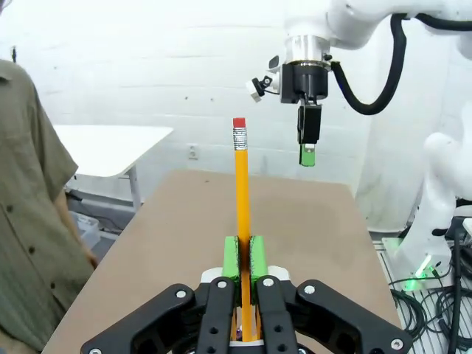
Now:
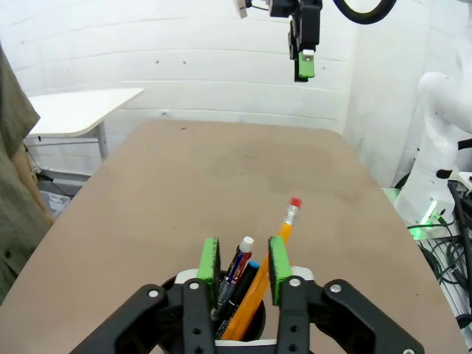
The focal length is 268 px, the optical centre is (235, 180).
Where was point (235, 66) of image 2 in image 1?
[260, 106]
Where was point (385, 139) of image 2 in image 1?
[402, 177]
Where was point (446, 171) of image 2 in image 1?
[441, 230]
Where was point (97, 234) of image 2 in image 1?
[133, 281]
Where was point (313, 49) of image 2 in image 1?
[314, 143]
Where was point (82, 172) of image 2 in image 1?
[111, 196]
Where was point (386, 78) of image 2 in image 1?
[405, 118]
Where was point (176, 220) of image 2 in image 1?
[196, 274]
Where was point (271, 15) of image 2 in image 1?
[282, 102]
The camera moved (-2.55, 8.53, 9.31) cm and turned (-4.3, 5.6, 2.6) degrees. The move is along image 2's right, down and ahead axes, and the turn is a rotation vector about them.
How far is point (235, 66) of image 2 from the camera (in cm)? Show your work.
In image 1: (260, 106)
Lens distortion: too large to triangulate
Depth ≈ 143.9 cm
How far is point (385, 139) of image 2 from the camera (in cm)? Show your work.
In image 1: (402, 177)
Lens distortion: too large to triangulate
Depth ≈ 165.5 cm
